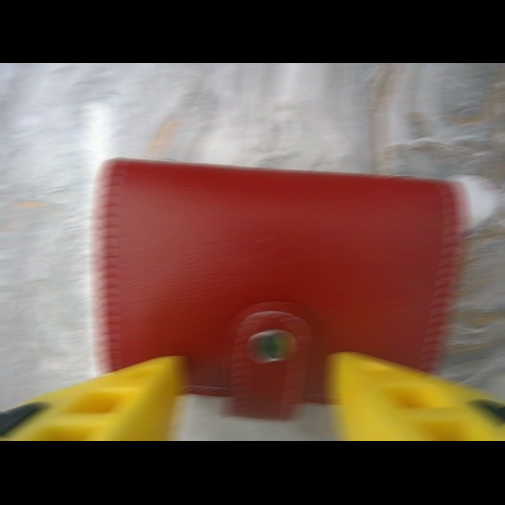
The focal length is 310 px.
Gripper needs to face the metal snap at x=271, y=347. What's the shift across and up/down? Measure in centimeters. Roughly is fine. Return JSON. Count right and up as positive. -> {"right_cm": 0, "up_cm": 1}
